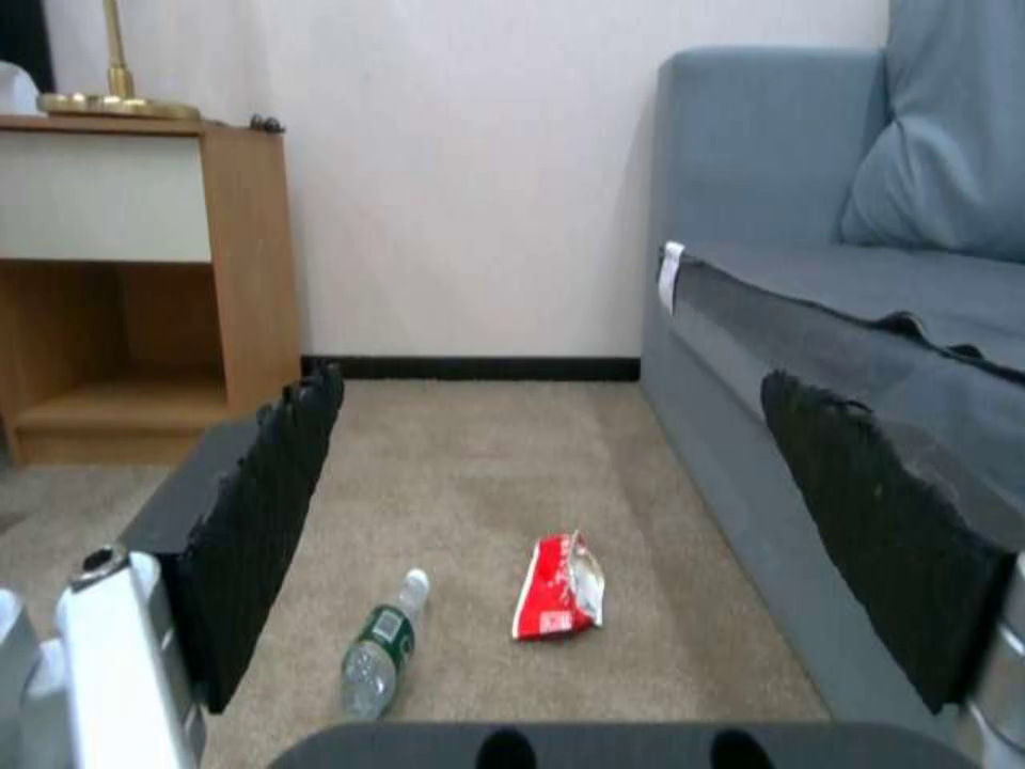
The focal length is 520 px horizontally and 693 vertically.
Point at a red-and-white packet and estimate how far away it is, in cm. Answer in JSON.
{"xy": [560, 586], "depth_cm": 66.7}
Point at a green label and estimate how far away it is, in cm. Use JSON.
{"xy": [383, 644], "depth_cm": 51.0}
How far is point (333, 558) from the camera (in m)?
0.73
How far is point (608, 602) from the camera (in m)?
0.67
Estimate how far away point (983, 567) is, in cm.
7.3
